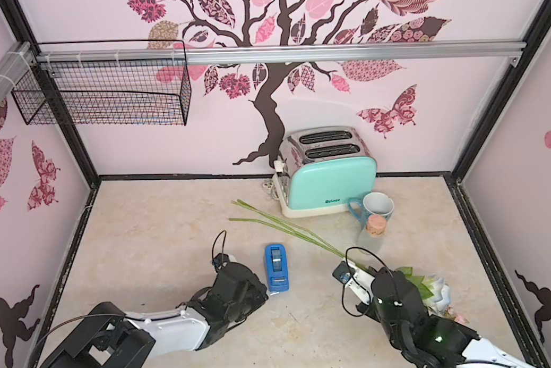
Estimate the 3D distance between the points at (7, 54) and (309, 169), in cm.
74.6
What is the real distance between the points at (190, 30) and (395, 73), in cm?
53.8
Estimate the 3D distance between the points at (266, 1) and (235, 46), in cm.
12.7
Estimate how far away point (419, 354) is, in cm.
58.2
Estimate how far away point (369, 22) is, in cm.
91.5
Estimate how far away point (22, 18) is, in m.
0.862
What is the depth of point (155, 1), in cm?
86.2
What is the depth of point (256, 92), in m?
1.062
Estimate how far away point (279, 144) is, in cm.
110.0
